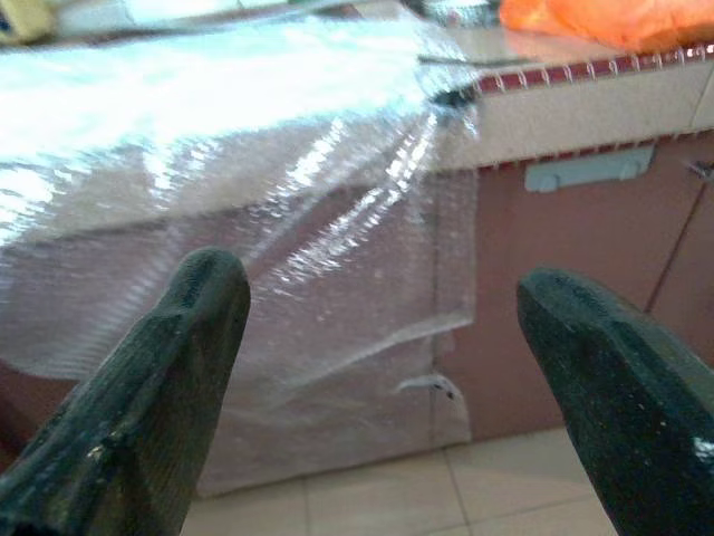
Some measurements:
Say the depth of the hanging bubble wrap near [278, 223]. (in cm) Just the number.
40.1
nearer the camera? point [237, 278] or point [652, 459]
point [652, 459]
What depth would a depth sensor at the camera report for point [450, 504]? (in cm) Just the number.
78.6
